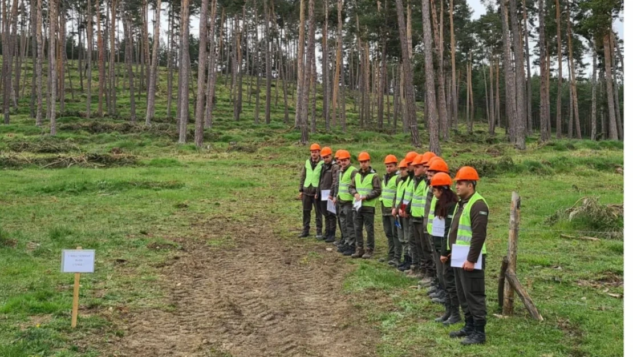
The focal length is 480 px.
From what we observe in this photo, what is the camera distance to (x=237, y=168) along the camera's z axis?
20.0 metres

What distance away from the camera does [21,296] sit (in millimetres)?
6566

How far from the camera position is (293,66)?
212 feet

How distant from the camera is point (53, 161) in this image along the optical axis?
1938 cm

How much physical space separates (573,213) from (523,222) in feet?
3.90

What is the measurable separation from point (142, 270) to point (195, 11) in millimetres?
44675

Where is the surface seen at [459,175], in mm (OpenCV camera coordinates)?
(1695, -40, 5625)

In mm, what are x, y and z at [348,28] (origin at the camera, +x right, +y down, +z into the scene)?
(2743, -12948, 41250)

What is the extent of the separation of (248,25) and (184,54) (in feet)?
101

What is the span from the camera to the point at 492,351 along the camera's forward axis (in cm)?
525

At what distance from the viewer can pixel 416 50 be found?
41250 millimetres

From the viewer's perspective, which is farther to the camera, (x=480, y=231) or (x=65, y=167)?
(x=65, y=167)

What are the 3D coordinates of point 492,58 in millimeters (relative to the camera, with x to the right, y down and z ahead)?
(19096, -12957, 51500)

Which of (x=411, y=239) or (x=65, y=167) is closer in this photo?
(x=411, y=239)

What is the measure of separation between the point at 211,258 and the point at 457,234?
17.7 ft

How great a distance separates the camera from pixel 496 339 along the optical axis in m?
5.55

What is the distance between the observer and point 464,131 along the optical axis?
50188mm

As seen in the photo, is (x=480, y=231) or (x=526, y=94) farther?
(x=526, y=94)

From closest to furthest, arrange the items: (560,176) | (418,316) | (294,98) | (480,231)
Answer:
(480,231) < (418,316) < (560,176) < (294,98)

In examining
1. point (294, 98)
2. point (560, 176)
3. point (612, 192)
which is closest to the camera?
point (612, 192)

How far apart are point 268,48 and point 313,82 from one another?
31.2 feet

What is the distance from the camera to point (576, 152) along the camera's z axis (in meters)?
22.9

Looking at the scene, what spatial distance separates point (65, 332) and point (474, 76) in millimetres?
73821
